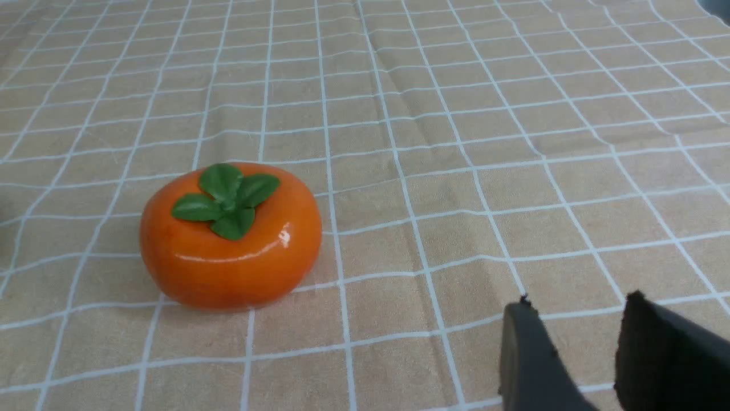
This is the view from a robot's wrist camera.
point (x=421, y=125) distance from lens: 392 mm
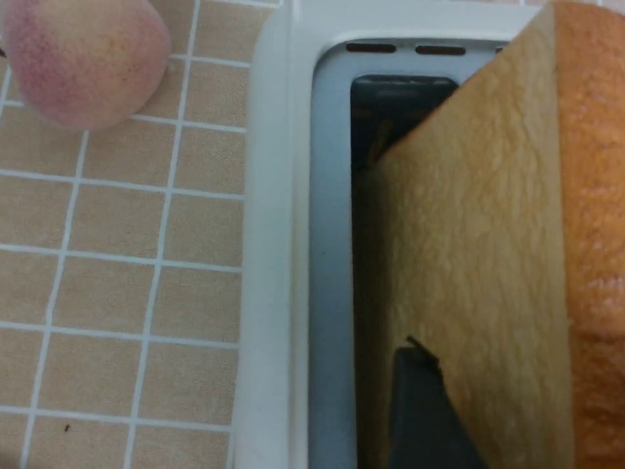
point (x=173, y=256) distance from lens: 294 mm
